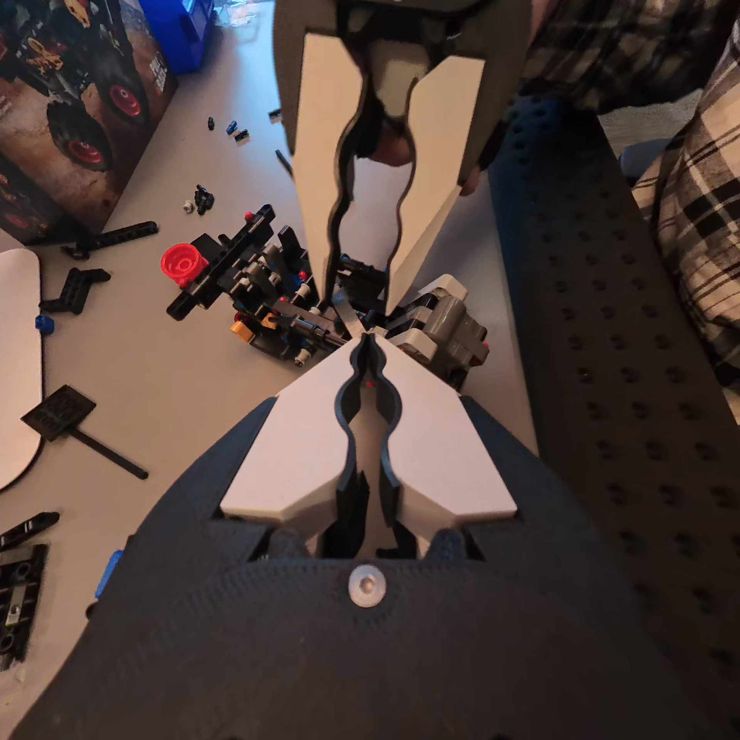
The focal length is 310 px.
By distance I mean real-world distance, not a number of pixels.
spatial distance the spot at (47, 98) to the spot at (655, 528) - 49.5 cm
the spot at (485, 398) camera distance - 20.4 cm
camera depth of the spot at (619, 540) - 15.0 cm
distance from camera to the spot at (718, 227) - 16.9 cm
